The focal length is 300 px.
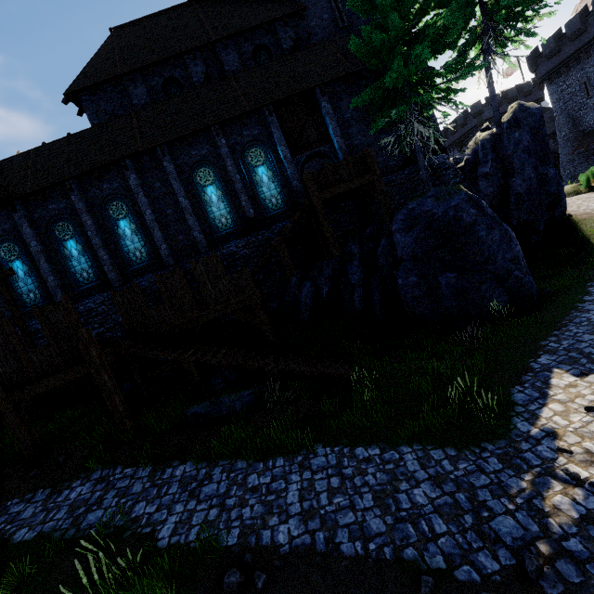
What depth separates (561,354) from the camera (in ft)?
29.5

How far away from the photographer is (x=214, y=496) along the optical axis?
717 centimetres

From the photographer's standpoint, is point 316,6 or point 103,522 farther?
point 316,6

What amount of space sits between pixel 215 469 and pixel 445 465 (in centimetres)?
581

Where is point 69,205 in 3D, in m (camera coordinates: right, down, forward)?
(-12.07, -4.84, 15.73)

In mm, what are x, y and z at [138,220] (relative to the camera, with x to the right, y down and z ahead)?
(-8500, -4113, 15953)

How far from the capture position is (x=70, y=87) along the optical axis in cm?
1778

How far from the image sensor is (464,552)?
483cm

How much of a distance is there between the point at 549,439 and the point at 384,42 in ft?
50.2

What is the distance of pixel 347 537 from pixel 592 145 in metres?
45.3

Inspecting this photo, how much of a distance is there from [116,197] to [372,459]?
56.3ft

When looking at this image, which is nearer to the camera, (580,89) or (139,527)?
(139,527)

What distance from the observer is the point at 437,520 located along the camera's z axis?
540 cm

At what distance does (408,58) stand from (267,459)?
16161 mm

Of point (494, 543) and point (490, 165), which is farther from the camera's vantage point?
point (490, 165)

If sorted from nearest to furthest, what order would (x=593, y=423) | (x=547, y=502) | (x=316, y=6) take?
(x=547, y=502) → (x=593, y=423) → (x=316, y=6)

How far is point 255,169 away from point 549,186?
15.6m

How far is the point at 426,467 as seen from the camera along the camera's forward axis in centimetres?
665

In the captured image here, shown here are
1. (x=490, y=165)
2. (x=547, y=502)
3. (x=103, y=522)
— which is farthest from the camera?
(x=490, y=165)

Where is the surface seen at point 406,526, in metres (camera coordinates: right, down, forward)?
(1.99, 4.19, 5.42)

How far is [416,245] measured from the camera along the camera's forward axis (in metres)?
13.1

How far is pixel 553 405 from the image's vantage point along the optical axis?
7215mm

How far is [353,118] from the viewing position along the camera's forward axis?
16547 millimetres
